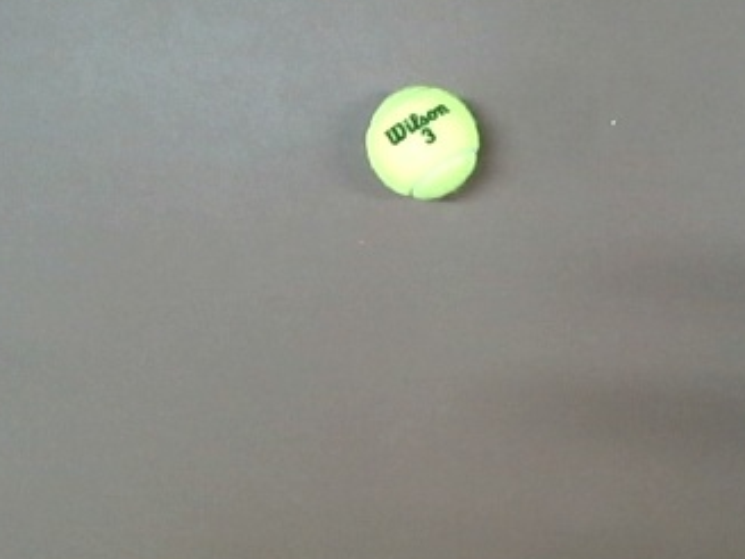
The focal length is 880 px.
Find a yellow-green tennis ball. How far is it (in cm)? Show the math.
Position in the image: (421, 132)
Endpoints: (366, 143), (478, 143)
Apparent size = 478 - 366 = 112 px
Actual size: about 6.7 cm
Depth = focal length * actual size / apparent size = 880 * 6.7 / 112 = 52.6 cm
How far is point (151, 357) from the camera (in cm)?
60.5
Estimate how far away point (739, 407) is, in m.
0.603
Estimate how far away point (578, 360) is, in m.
0.600
